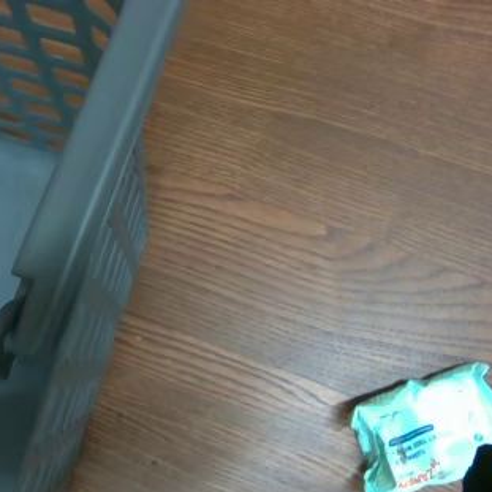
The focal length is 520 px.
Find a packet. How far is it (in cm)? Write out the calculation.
Position in the image: (424, 424)
Endpoints: (410, 379), (442, 482)
Size in the image = sqrt((442 - 410)^2 + (482 - 379)^2) = 108 px
Real size: about 7.4 cm
Distance from the camera = focal length * real size / size in the image = 520 * 7.4 / 108 = 35.6 cm
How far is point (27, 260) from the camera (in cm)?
15.6
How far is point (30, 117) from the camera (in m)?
0.35
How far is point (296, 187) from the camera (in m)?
0.42
